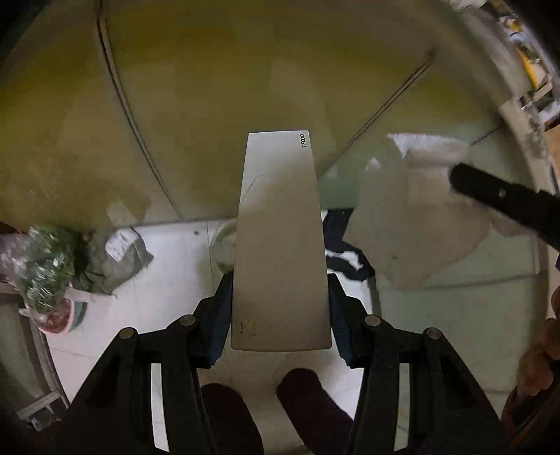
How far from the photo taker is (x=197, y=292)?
2.151ft

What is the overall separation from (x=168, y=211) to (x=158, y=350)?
57.0cm

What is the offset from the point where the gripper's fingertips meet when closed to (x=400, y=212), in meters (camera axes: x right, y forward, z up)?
(0.089, 0.011, 0.045)

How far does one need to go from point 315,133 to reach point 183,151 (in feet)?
0.69

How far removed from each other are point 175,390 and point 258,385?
770 millimetres

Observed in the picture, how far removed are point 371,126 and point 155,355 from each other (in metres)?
0.38

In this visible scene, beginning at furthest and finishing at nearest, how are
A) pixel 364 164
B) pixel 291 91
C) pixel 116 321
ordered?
pixel 116 321
pixel 364 164
pixel 291 91

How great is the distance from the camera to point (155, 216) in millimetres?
573

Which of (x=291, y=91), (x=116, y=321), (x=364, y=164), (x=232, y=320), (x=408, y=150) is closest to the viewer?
(x=232, y=320)

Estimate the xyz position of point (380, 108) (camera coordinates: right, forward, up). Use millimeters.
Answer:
(148, 257, 173)

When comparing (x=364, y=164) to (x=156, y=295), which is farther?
(x=156, y=295)

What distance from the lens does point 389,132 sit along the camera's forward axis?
322 mm

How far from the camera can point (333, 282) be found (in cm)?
10.5

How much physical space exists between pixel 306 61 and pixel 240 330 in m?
0.24

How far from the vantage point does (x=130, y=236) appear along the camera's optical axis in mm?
592

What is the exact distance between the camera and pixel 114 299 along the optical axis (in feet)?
1.83

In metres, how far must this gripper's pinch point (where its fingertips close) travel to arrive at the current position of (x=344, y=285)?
0.77

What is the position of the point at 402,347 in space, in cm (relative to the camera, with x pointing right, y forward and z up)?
(4.5, 6.1, -4.5)

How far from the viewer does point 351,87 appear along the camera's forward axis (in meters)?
0.21

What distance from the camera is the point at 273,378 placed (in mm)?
629

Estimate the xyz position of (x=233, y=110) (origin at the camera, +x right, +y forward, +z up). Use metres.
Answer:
(-0.059, 0.238, 0.144)

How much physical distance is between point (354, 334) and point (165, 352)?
68 millimetres

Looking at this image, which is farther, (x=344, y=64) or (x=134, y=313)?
(x=134, y=313)

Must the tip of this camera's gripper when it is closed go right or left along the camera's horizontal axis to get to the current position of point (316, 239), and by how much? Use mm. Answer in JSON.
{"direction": "right", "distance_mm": 20}

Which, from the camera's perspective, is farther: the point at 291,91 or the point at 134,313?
the point at 134,313

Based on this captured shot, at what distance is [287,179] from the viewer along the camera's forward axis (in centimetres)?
13.6

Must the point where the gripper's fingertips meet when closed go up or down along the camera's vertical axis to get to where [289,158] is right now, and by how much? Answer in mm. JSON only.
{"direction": "up", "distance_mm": 82}
